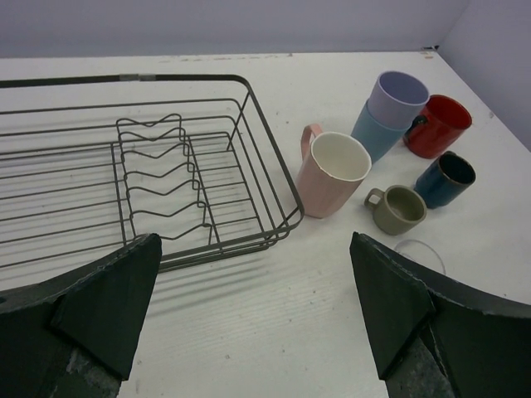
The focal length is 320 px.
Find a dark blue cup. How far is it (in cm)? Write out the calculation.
Location: (450, 174)
Endpoints: (431, 165), (457, 195)
Size in pixels = √((457 - 431)² + (195 - 165)²) = 40 px
True size ≈ 6.2 cm
Depth = focal length · true size / size in pixels = 320 · 6.2 / 40 = 49.6 cm
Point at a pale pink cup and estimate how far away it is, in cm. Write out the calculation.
Location: (336, 162)
Endpoints: (313, 216), (342, 134)
Size in pixels = √((342 - 313)² + (216 - 134)²) = 87 px
True size ≈ 12.1 cm
Depth = focal length · true size / size in pixels = 320 · 12.1 / 87 = 44.5 cm
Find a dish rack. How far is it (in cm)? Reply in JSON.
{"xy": [176, 159], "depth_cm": 49.3}
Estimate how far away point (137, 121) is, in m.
0.519
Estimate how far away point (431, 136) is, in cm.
57.7
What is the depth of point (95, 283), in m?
0.095
